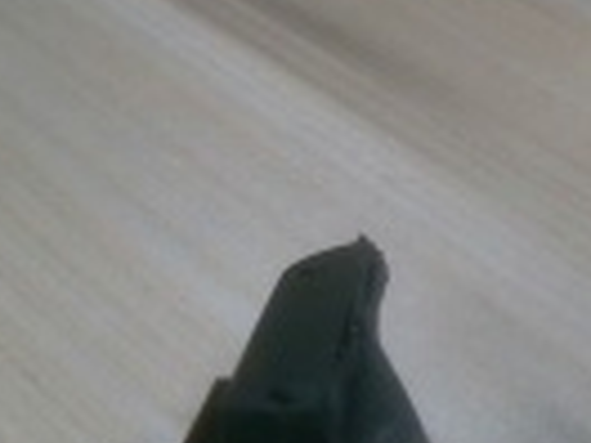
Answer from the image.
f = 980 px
Query: Estimate the distance between the camera and the point at <391, 217>.
Result: About 6.0 inches.
Query: Hey, which is nearer the camera, the point at <47, 176> or the point at <570, 306>?
Result: The point at <570, 306>.
Query: What's the distance from my viewpoint to the point at <418, 127>?
Result: About 6.3 inches.
Query: Report the depth value at the point at <163, 275>.
Result: About 6.0 inches.
Query: Are the camera and the point at <472, 243> less than 9 inches apart?
Result: Yes.
Query: Estimate the true distance between the point at <181, 140> and the point at <391, 217>.
Result: About 1.5 inches.
